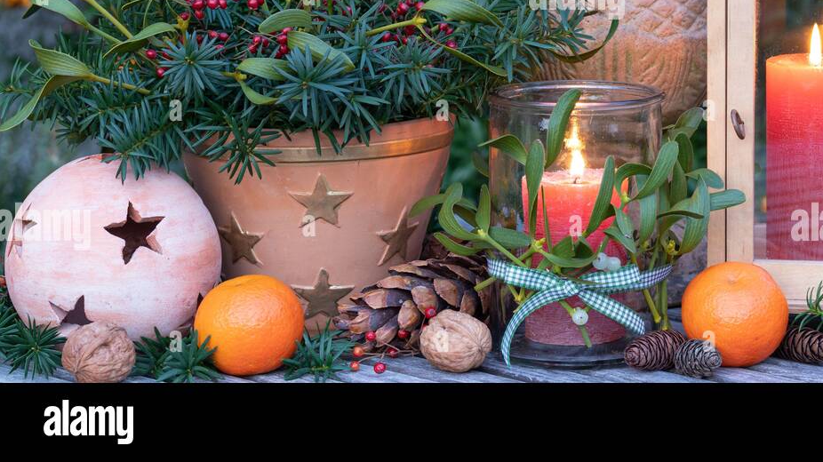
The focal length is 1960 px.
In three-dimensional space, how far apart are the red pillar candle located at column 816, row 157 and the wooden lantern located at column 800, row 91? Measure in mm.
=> 41
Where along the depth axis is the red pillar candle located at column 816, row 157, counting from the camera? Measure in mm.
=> 1160
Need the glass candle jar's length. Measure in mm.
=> 164
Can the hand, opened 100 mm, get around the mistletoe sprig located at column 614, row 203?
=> no
